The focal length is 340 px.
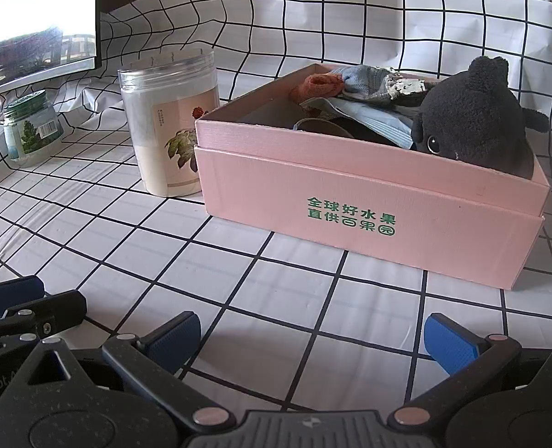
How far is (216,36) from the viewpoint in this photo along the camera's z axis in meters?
0.401

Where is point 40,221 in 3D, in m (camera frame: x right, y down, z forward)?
(-0.209, -0.004, 0.251)

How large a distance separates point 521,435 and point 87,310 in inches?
7.88

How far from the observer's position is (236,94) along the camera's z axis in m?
0.388

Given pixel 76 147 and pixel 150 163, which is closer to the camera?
pixel 150 163

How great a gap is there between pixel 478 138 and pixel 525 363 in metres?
0.122

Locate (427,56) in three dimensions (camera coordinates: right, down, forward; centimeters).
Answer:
(16.0, -18.7, 31.7)

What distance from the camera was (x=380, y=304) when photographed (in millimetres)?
164

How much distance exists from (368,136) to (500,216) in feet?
0.372

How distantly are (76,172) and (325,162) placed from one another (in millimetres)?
284

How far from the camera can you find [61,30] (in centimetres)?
35.7

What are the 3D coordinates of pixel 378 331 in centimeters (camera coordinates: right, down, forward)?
(4.8, 5.1, 15.1)

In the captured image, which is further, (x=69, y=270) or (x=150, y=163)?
(x=150, y=163)

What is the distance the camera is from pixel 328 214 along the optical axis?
0.610ft

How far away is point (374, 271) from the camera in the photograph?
18.2 cm

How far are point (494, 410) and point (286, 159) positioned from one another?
0.498 ft

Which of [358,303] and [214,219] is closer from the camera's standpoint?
[358,303]

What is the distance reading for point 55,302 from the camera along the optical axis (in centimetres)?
14.1

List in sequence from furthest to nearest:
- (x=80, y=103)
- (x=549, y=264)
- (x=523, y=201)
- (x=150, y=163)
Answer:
(x=80, y=103), (x=150, y=163), (x=549, y=264), (x=523, y=201)

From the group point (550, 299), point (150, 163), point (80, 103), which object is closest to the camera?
point (550, 299)

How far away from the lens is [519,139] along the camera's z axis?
14.9 cm

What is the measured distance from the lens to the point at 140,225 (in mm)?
232
